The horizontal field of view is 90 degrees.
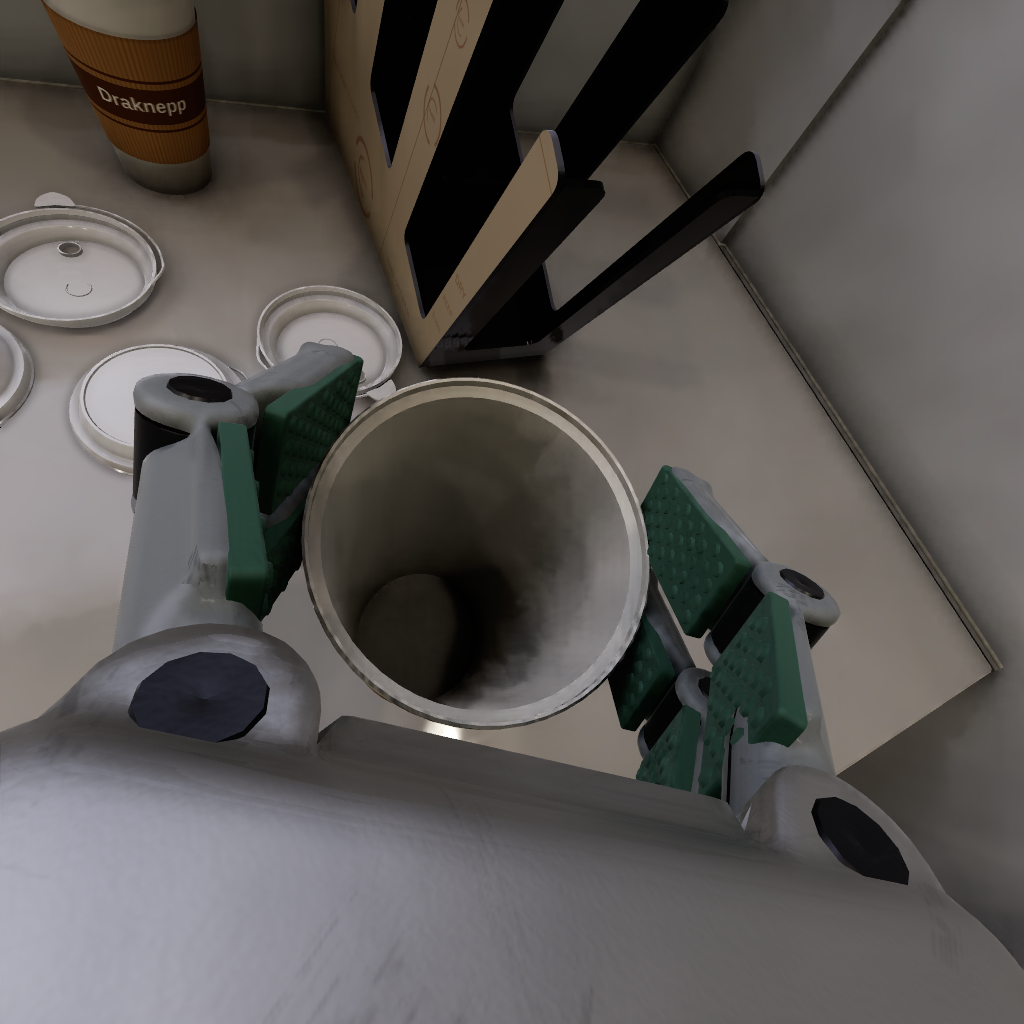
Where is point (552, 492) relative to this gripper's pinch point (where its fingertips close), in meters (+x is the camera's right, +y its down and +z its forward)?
(0.019, -0.008, 0.031)

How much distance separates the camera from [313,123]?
46.2 cm

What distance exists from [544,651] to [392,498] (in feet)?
0.224

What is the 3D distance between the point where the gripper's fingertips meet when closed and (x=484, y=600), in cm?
10.3

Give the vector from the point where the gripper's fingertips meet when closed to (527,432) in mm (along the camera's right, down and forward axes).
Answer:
(10, -25, 19)

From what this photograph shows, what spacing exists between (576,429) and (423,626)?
12.6 centimetres

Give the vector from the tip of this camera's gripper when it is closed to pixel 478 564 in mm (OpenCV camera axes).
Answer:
(-8, 21, 86)

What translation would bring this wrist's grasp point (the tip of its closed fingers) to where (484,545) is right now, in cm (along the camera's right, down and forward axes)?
(-0.5, 1.2, 7.4)

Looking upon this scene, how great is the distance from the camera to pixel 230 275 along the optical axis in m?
0.368

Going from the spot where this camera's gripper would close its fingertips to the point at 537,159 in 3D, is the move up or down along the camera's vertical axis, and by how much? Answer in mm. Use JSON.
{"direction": "up", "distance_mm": 136}

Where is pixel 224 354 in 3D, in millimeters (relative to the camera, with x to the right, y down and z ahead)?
(-192, -105, 340)

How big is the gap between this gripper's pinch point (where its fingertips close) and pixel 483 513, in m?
0.058

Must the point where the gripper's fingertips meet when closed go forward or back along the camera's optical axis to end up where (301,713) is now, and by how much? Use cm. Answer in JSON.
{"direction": "back", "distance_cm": 9.2}

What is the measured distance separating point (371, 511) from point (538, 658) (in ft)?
0.225

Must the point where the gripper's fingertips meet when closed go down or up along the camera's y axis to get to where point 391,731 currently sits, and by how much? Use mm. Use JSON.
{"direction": "down", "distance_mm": 17}

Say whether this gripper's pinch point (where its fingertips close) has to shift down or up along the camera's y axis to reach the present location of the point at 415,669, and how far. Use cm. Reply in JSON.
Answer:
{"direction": "down", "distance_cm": 6.6}

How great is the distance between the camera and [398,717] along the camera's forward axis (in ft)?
0.920

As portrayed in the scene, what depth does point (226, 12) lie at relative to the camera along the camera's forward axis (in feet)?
1.279

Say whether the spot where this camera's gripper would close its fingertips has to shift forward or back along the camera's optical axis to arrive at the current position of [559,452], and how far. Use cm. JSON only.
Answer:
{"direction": "forward", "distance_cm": 1.9}

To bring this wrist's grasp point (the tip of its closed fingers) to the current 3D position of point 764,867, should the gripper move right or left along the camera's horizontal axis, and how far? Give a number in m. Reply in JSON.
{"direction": "right", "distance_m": 0.025}
